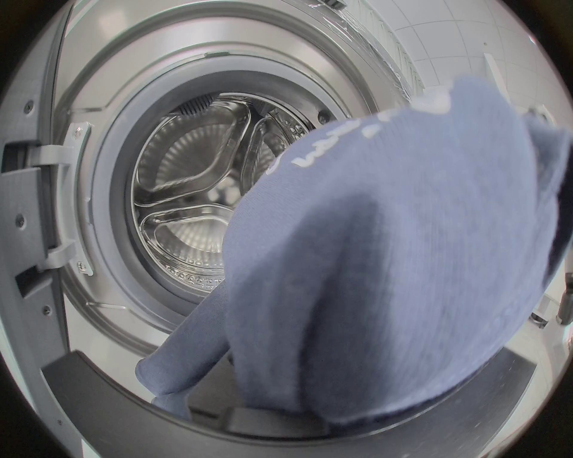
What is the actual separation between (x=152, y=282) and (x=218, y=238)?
0.295 m

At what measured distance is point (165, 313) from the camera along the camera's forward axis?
125mm

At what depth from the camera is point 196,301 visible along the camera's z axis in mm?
192

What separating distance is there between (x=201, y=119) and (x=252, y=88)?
0.291 metres

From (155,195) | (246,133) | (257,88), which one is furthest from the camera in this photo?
(246,133)

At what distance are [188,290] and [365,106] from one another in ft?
1.210

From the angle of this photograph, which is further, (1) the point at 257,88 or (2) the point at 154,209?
(2) the point at 154,209

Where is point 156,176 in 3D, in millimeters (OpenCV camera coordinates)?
(-322, -126, 301)

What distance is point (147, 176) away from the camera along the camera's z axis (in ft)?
0.945

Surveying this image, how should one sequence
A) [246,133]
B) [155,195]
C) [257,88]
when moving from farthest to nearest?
[246,133], [155,195], [257,88]

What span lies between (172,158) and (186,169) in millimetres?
48

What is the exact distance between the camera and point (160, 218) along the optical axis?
0.330 metres

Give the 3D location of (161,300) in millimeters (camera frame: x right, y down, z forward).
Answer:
(-135, 78, 129)

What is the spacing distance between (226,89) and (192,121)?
0.924ft

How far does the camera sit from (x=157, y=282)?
0.154 m

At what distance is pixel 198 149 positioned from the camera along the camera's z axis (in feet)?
1.095

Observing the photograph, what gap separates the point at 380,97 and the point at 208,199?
42.0 centimetres

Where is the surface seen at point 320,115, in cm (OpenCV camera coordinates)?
(4.2, -13.9, 16.2)

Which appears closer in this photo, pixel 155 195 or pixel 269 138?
pixel 155 195

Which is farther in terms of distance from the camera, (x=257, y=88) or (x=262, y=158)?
(x=262, y=158)

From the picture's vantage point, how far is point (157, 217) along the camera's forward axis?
1.065 feet

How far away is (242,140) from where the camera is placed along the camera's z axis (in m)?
0.370

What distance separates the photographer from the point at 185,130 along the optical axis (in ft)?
1.019
